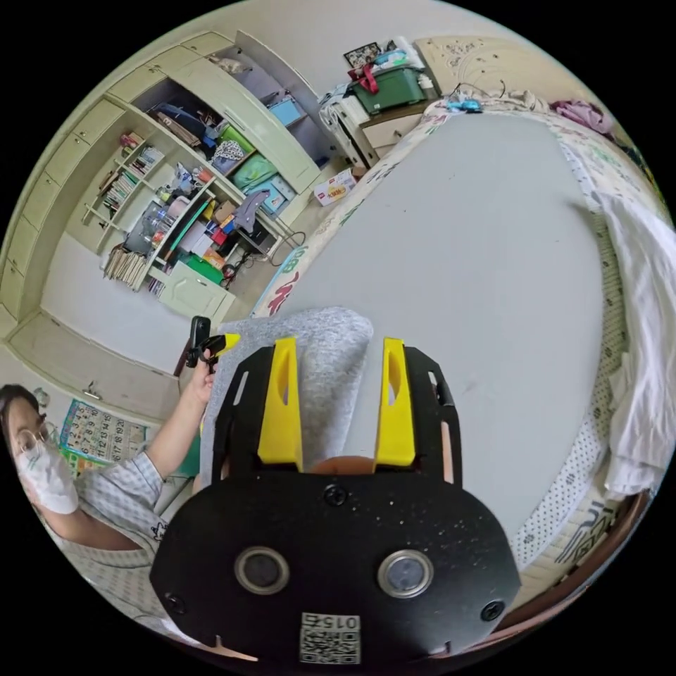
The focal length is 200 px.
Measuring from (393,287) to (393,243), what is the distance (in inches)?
4.41

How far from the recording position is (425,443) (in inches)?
2.43

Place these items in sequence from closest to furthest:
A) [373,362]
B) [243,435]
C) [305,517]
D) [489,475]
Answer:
[305,517] < [243,435] < [489,475] < [373,362]

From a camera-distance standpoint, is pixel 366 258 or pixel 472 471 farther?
pixel 366 258

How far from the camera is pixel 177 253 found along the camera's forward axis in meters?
1.649

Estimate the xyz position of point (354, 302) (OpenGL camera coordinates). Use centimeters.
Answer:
(2.7, 6.7, -32.8)

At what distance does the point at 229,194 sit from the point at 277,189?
0.555 metres

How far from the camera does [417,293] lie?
0.277 m

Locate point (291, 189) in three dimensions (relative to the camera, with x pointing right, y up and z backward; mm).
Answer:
(-550, 1773, -1871)

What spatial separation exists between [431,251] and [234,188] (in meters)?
2.134

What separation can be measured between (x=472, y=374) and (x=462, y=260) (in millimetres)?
178

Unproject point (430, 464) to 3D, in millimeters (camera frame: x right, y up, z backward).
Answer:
(31, -41, -55)

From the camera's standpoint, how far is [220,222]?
164.0 centimetres

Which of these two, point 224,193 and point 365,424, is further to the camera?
point 224,193

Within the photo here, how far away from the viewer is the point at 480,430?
170 millimetres

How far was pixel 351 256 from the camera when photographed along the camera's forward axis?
388 millimetres

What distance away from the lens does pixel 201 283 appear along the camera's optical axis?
66.41 inches

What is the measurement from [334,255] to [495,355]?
1.201 ft

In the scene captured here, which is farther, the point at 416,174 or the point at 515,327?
the point at 416,174

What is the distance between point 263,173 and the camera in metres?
1.537

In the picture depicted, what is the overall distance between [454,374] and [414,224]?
305 mm

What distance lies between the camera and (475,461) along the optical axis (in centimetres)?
16.0

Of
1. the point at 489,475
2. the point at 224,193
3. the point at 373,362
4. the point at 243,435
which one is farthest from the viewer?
the point at 224,193
